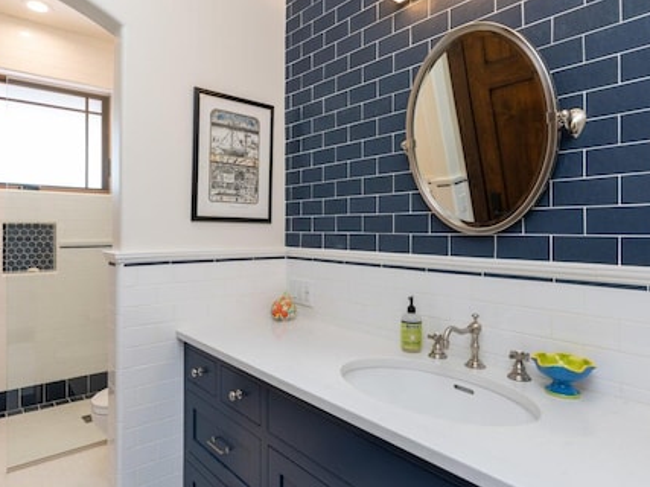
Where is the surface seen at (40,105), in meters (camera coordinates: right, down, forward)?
(-1.82, -0.88, 2.55)

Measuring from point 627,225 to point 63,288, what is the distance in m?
2.90

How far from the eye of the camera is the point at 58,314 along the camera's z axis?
8.64 ft

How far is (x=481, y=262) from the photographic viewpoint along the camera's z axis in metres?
1.40

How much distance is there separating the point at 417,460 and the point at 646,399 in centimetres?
63

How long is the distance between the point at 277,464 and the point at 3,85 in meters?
3.08

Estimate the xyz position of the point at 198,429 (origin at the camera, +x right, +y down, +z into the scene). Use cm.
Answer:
(-51, 74, 168)

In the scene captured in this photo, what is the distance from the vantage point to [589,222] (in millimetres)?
1185

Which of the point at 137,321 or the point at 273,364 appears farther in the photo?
the point at 137,321

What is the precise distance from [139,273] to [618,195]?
5.23 feet

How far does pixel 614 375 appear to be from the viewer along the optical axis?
3.79 feet

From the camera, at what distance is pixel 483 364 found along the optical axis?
137cm

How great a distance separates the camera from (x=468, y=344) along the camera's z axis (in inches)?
56.6

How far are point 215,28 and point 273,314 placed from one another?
134 centimetres

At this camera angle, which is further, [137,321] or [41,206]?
[41,206]

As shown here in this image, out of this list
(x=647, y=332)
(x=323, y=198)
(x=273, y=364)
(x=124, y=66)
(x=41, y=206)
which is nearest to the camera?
(x=647, y=332)

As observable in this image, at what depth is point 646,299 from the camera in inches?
43.3

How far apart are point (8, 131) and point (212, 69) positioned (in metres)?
1.47

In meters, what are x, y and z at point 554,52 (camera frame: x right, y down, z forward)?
(0.65, -0.55, 1.24)

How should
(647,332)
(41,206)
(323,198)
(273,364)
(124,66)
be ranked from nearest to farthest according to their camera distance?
(647,332) → (273,364) → (124,66) → (323,198) → (41,206)

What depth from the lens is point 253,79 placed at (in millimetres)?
2022

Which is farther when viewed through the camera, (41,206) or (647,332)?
(41,206)

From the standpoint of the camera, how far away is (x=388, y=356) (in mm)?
1460
